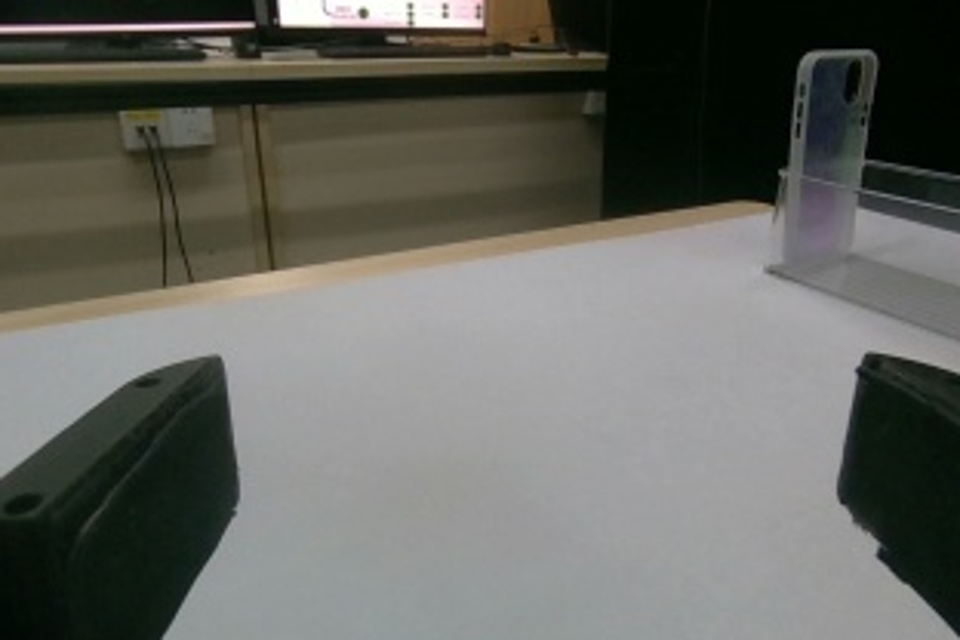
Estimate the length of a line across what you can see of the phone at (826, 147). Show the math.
True size ≈ 14.1 cm
Endpoints: (810, 260), (840, 50)
Apparent size = sqrt((840 - 810)^2 + (260 - 50)^2) = 212 px
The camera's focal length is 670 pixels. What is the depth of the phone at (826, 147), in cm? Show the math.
Distance = focal length * true size / apparent size = 670 * 14.1 / 212 = 44.6 cm
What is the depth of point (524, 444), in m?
0.29
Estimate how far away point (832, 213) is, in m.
0.43
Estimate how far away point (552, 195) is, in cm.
192.8
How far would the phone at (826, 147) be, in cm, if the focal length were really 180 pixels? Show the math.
Distance = focal length * true size / apparent size = 180 * 14.1 / 212 = 12.0 cm
